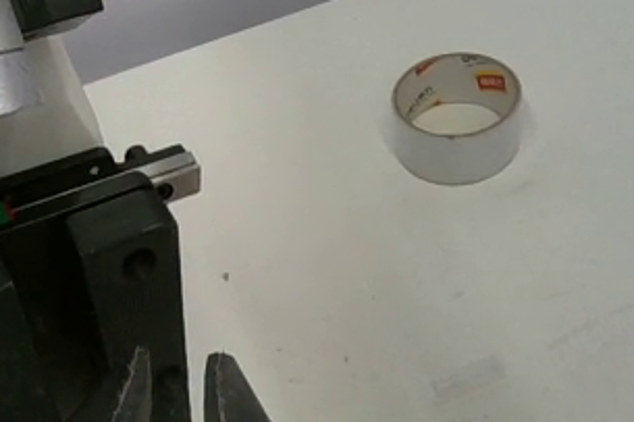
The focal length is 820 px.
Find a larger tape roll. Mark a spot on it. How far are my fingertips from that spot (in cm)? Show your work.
Where the fingertips would meet: at (180, 373), depth ≈ 14.9 cm
Larger tape roll: at (456, 104), depth ≈ 58.6 cm
Ahead = object depth − fingertip depth = 58.6 − 14.9 = 43.7 cm
Right of the fingertips ≈ 18.0 cm
Down from the fingertips ≈ -14.4 cm
Distance = √(ahead² + right² + down²) = √(43.7² + 18.0² + (-14.4)²) = 49.4 cm
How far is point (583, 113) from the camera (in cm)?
56.4
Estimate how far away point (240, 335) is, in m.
0.526
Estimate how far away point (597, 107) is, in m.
0.564
